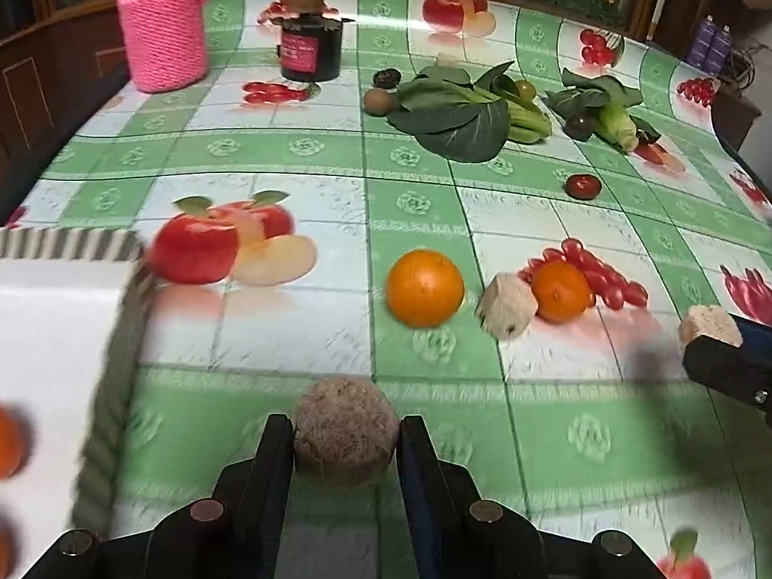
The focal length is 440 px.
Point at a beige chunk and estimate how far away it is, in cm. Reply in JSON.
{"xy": [507, 306], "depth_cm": 18.5}
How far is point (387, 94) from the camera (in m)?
0.31
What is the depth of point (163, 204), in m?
0.24
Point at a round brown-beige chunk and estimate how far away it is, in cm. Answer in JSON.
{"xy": [345, 441], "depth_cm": 10.9}
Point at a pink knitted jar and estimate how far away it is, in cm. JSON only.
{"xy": [162, 3], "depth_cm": 27.3}
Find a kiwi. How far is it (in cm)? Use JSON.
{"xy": [381, 101], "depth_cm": 30.8}
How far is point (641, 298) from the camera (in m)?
0.22
